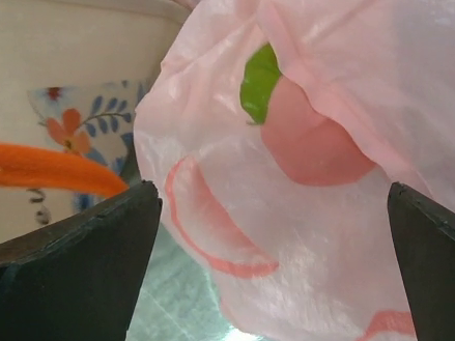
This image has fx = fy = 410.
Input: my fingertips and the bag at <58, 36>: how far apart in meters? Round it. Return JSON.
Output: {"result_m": 0.14}
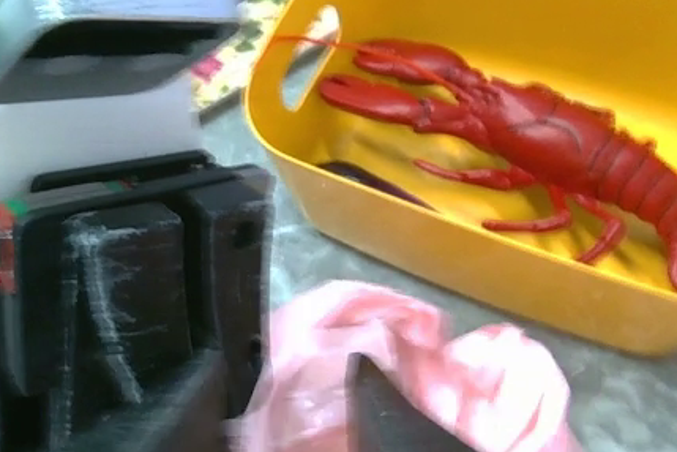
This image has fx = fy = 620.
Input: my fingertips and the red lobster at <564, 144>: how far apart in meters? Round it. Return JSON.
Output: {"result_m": 0.29}
